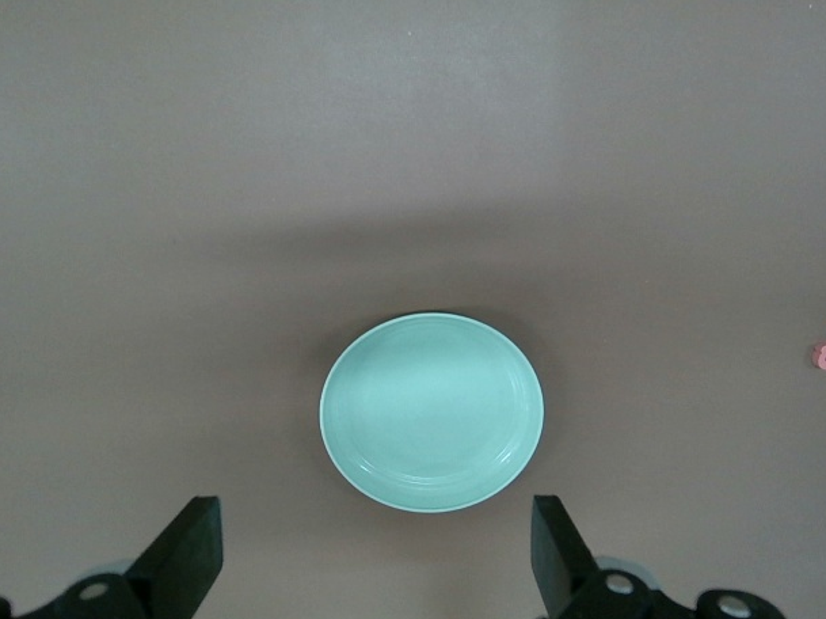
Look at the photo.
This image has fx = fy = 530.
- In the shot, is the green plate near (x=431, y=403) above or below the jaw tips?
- Above.
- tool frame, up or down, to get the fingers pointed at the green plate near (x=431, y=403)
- Down.
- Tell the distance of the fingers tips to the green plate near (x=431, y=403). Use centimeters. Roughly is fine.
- 32 cm.
